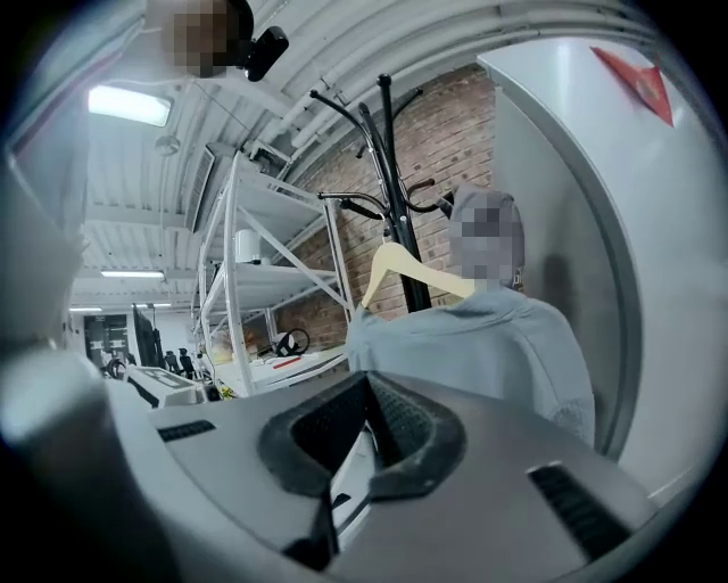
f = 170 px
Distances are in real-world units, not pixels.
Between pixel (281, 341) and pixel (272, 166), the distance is 1.67 metres.
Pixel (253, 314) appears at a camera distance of 1.77 metres.
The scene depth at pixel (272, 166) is 1.39 metres.
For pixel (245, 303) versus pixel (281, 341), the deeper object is pixel (245, 303).
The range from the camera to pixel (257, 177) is 0.67 metres.
